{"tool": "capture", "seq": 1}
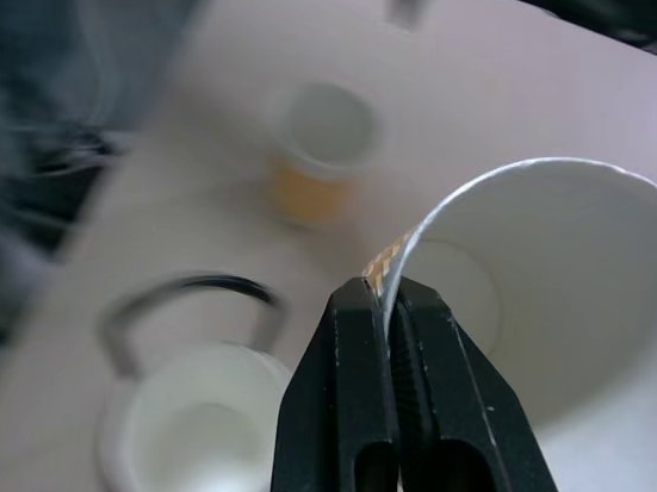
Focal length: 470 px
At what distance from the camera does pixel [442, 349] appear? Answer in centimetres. The depth is 6.8 cm.
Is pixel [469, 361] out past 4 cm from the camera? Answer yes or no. yes
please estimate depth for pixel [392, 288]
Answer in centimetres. About 7.8 cm from the camera.
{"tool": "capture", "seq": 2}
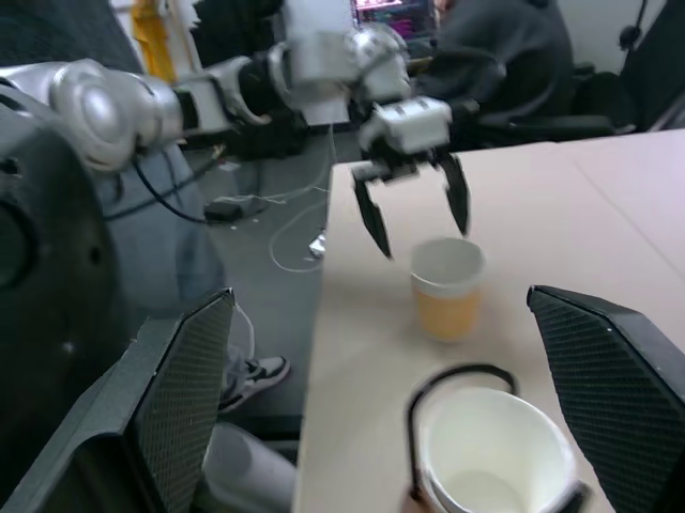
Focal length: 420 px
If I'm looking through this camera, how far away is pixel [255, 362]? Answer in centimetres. 123.9 cm.
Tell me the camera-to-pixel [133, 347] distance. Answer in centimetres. Depth: 7.0 cm.
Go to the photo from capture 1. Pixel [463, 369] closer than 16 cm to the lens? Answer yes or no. yes
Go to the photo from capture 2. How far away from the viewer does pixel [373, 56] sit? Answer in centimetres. 36.4 cm from the camera.
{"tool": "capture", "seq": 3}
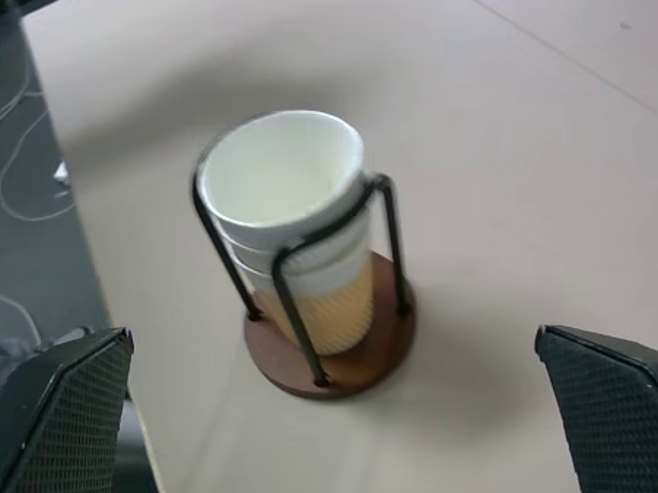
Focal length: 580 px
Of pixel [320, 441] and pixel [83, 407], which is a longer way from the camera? Probably pixel [320, 441].
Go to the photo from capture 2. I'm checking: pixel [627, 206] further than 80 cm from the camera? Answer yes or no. no
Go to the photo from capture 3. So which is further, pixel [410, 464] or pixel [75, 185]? Pixel [75, 185] is farther.
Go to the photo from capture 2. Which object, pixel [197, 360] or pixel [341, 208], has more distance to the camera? Probably pixel [341, 208].
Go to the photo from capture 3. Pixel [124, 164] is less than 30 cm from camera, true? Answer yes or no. no
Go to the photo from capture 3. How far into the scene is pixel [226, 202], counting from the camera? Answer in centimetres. 24.3 cm, roughly.
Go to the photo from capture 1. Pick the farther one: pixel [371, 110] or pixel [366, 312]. Looks like pixel [371, 110].
